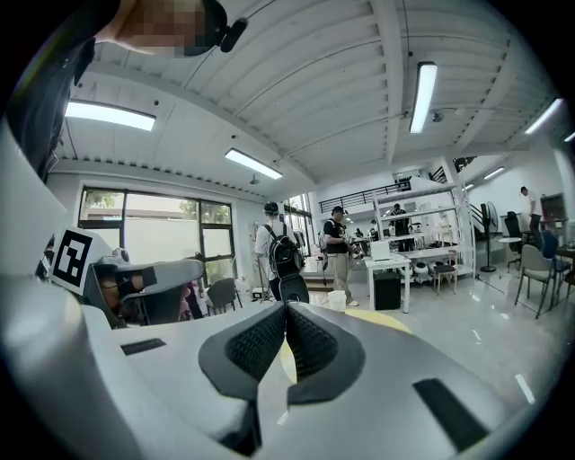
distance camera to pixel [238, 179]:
3.05 m
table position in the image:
[388, 321]
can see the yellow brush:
False
